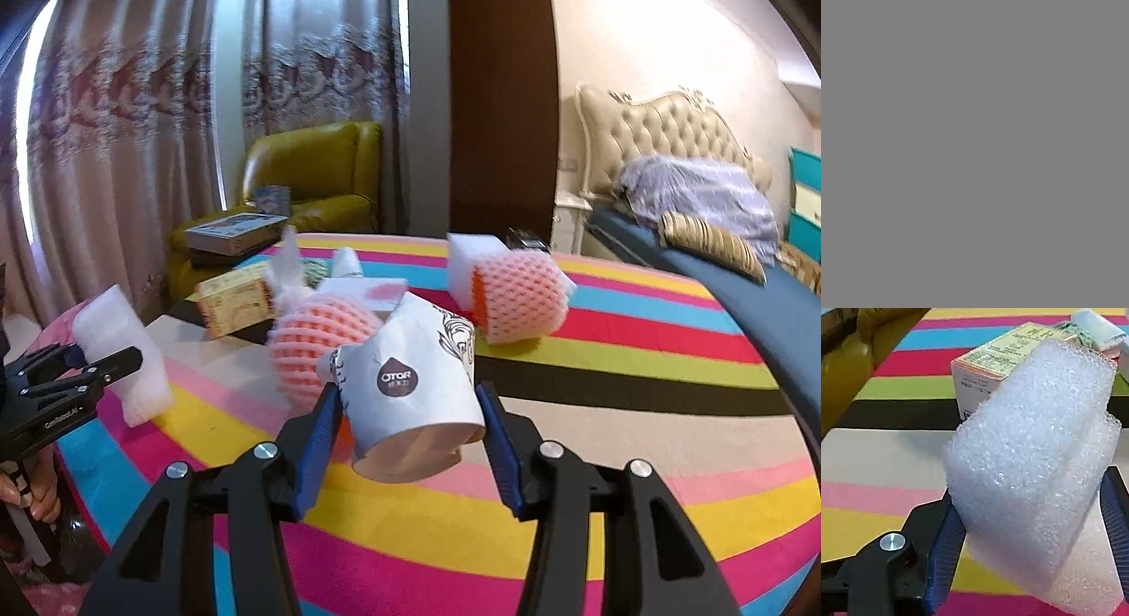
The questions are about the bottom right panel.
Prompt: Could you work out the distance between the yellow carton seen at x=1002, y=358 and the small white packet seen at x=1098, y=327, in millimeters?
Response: 152 mm

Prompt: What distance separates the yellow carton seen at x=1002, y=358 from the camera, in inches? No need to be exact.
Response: 9 in

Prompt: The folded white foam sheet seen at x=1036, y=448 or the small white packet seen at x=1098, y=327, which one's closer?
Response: the folded white foam sheet

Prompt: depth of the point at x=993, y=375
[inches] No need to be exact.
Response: 9 in

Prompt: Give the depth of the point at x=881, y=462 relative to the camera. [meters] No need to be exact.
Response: 0.25 m

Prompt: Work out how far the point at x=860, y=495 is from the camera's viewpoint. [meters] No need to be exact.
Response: 0.23 m

